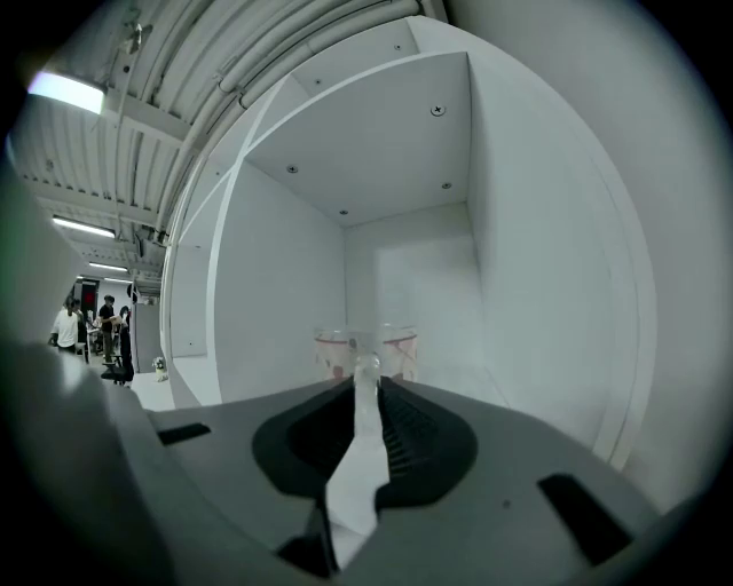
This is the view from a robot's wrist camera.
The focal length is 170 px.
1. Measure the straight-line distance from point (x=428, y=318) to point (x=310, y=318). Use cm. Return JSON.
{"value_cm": 19.4}
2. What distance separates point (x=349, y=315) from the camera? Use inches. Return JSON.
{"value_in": 13.7}
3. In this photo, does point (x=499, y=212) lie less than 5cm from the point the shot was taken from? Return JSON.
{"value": false}
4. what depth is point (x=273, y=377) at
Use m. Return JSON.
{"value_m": 0.185}
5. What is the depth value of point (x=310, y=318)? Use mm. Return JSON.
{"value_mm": 260}
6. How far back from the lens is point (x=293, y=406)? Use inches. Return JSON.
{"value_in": 2.4}
